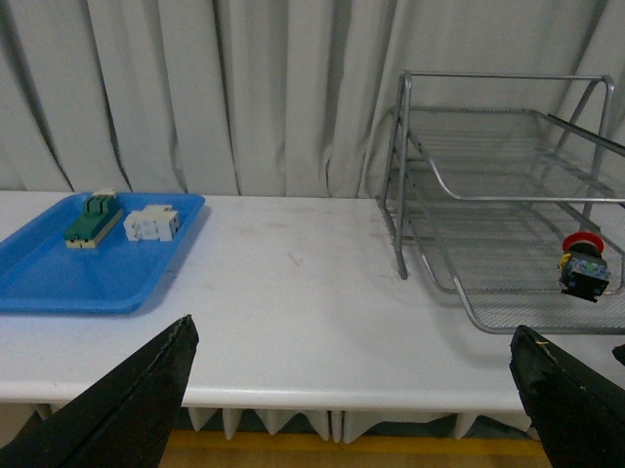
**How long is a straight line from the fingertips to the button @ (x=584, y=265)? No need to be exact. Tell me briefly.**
Around 39 cm to the button @ (x=584, y=265).

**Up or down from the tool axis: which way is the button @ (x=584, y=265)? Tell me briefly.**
Go down.

